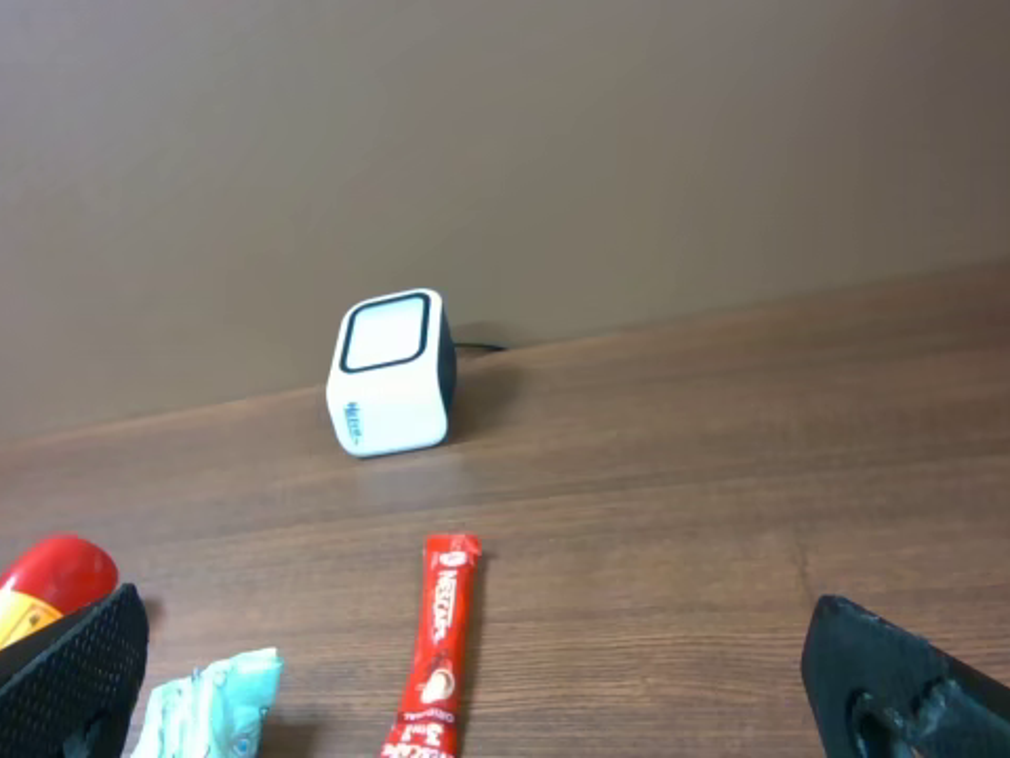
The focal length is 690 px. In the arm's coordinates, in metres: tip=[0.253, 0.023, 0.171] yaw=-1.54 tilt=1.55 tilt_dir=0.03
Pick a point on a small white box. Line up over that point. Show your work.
Small white box: at (394, 365)
Going straight down, the gripper lands: below the image
Offset right in the image ≈ -0.096 m
Offset up in the image ≈ 0.393 m
Image right, in the arm's axes = (cos(yaw), sin(yaw)) = (cos(-1.54), sin(-1.54)) = (0.031, -1.000)
Image up, in the arm's axes = (-sin(yaw), cos(yaw)) = (1.000, 0.031)
Move = offset right × image right + offset up × image up = -0.096 × (0.031, -1.000) + 0.393 × (1.000, 0.031) = (0.390, 0.108) m
New position = tip + move = (0.253, 0.023) + (0.390, 0.108) = (0.643, 0.131) m
Distance to move = √(0.390² + 0.108²) = 0.405 m
Lined up to begin with (within 0.02 m)? 0.405 ≥ 0.02, so no
